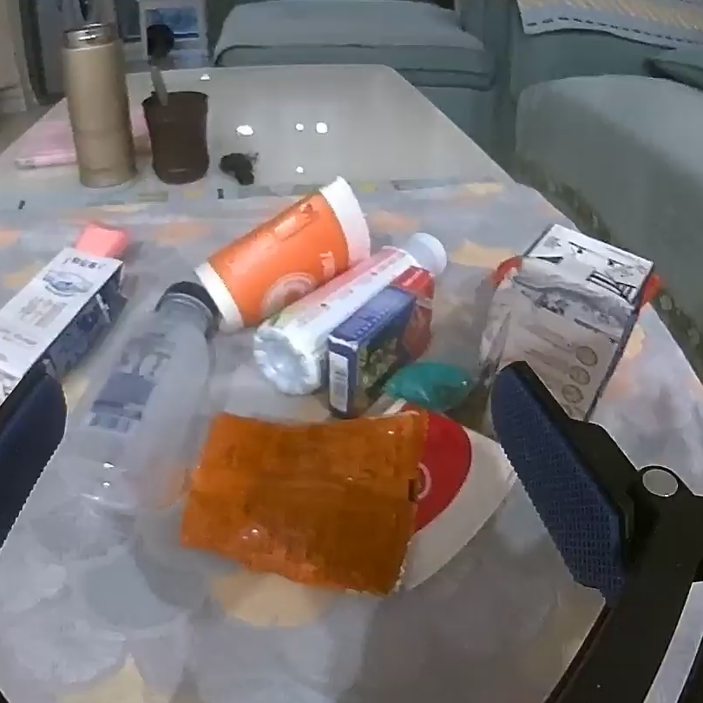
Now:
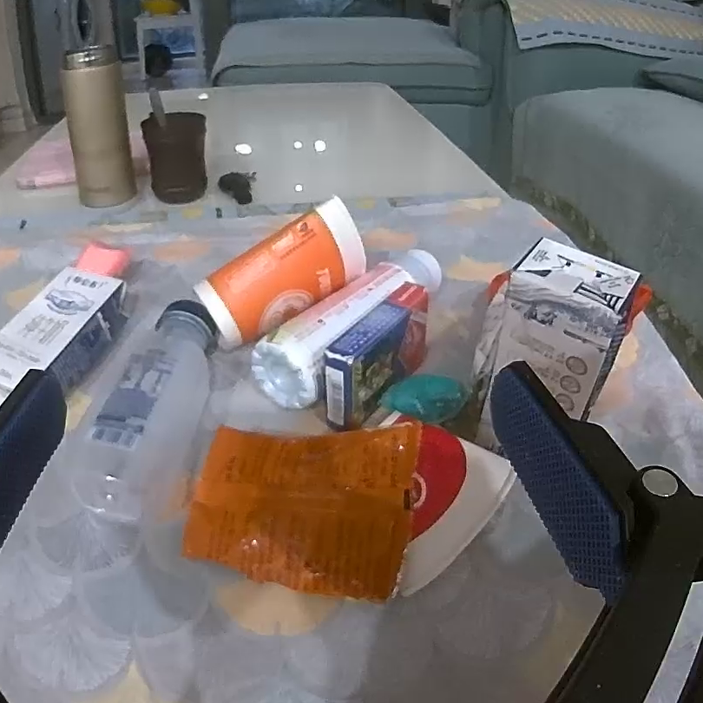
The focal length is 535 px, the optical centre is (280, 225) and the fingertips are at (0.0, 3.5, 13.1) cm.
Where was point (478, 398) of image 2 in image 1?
[484, 387]
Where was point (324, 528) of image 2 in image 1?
[325, 519]
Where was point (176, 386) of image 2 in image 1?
[175, 371]
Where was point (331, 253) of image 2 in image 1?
[335, 236]
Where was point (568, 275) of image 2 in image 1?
[579, 263]
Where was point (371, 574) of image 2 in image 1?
[372, 567]
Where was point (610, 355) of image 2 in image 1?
[621, 345]
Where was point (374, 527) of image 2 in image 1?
[376, 518]
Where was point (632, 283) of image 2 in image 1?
[645, 272]
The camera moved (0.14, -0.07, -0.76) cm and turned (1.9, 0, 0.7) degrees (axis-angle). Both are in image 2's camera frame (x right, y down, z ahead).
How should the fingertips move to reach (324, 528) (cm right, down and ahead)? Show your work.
In image 1: (325, 519)
Lens distortion: too large to triangulate
Estimated depth: about 21.3 cm
Right of the camera: about 2.0 cm
Down from the camera: about 13.7 cm
From the fingertips = (right, down, depth) - fingertips = (2.0, 13.7, 21.3) - (0.0, 3.5, 13.1) = (2.0, 10.2, 8.2) cm
If I closed now, would that point be between the fingertips? no
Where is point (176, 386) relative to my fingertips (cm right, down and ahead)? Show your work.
In image 1: (175, 371)
Lens distortion: small
With the camera's turn undone = (175, 371) rotated by (-1.9, 0, -0.7) degrees = (176, 392)
Disparity in y = 392 - 386 = 6 px, too small to triangulate
Estimated depth: about 28.4 cm
Right of the camera: about -5.8 cm
Down from the camera: about 8.9 cm
From the fingertips = (right, down, depth) - fingertips = (-5.8, 8.9, 28.4) - (0.0, 3.5, 13.1) = (-5.8, 5.4, 15.3) cm
If I closed now, would that point be between the fingertips? no
